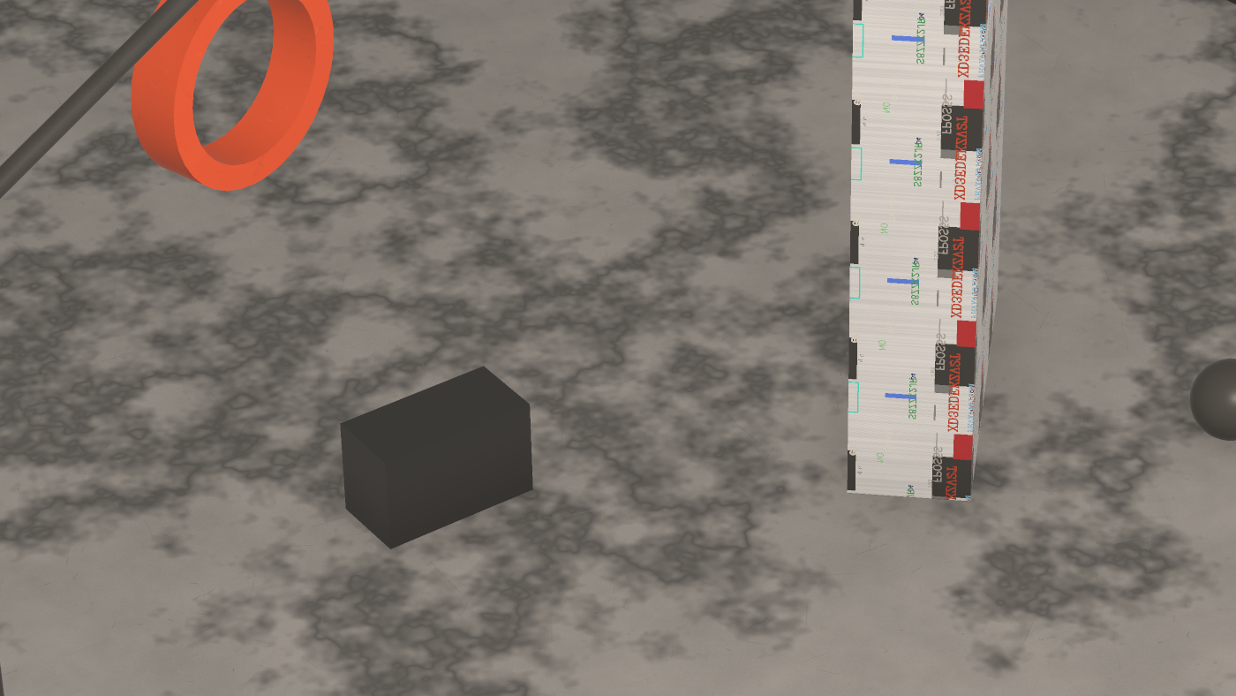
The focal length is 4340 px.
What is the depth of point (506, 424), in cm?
204.9
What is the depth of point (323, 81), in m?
1.842
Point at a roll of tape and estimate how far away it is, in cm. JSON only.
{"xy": [267, 117], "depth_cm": 184.1}
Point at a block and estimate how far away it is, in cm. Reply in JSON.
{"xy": [437, 457], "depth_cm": 203.3}
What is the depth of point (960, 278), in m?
1.995
